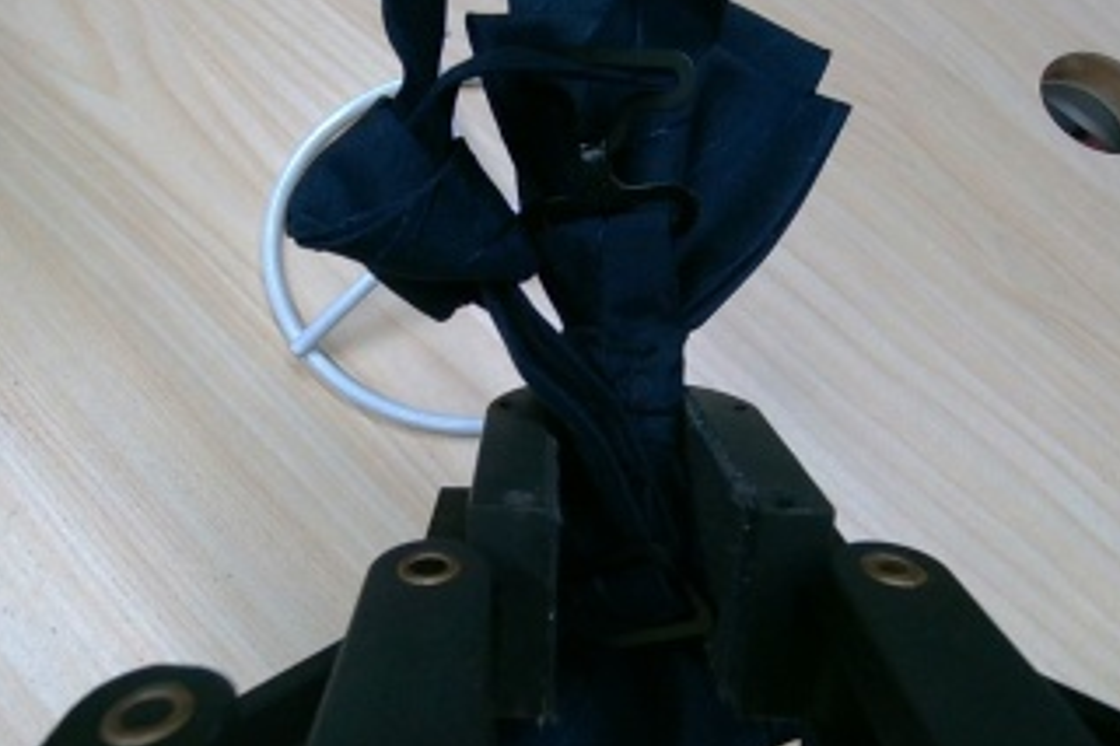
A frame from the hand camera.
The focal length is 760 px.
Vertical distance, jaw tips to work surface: 11.9 centimetres
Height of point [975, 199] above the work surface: 0.0 centimetres
